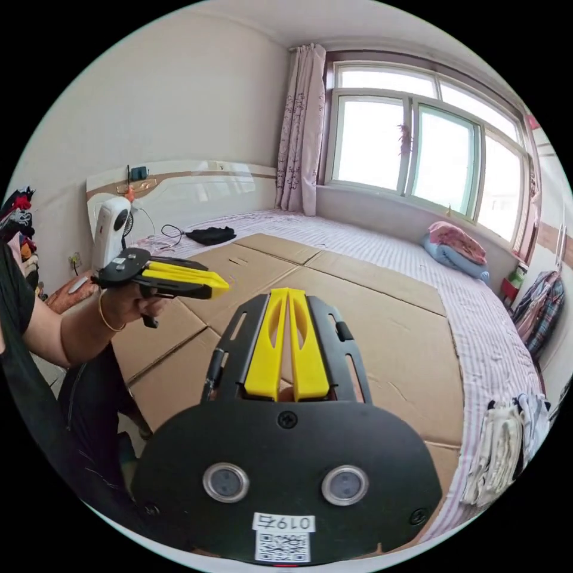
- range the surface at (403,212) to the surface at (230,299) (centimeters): 208
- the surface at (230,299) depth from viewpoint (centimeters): 58
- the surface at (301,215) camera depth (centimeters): 202
